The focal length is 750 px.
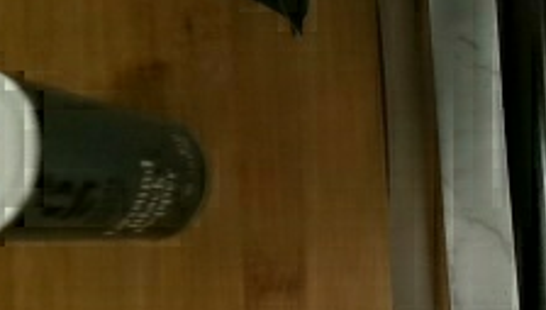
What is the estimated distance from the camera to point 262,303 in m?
0.242

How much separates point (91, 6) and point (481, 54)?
0.583 feet

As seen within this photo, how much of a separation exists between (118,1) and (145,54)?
0.074ft

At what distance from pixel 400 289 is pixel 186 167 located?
0.080 meters

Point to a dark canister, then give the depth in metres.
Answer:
(47, 172), 0.179 metres

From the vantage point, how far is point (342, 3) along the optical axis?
24.1 cm

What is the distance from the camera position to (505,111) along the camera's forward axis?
0.871 feet

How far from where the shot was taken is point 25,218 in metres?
0.179

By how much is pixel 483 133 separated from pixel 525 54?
0.298 ft

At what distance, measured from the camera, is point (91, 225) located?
205 millimetres

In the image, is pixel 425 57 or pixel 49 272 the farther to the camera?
pixel 425 57

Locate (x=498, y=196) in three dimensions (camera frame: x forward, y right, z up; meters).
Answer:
(0.340, 0.104, -0.019)

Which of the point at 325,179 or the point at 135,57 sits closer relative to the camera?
the point at 325,179

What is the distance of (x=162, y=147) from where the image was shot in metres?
0.228

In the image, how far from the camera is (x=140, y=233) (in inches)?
9.16

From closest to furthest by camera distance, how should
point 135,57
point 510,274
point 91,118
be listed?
point 91,118 → point 135,57 → point 510,274

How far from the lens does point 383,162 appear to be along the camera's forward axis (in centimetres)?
23.1

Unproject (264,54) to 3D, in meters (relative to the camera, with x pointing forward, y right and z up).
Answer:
(0.249, -0.003, 0.033)
